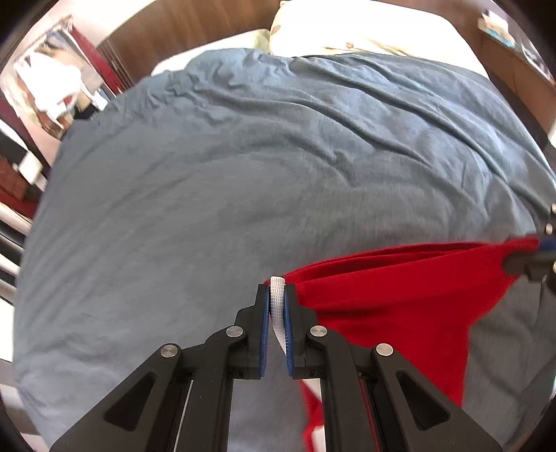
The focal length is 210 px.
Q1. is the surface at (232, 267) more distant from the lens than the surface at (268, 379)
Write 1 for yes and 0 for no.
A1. 1

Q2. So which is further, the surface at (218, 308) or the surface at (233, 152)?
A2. The surface at (233, 152)

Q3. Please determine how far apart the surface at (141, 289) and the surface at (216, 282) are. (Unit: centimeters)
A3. 11.5 cm

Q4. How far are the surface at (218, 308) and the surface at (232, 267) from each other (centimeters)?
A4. 4.7 cm

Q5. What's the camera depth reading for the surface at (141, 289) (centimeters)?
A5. 23.8 cm

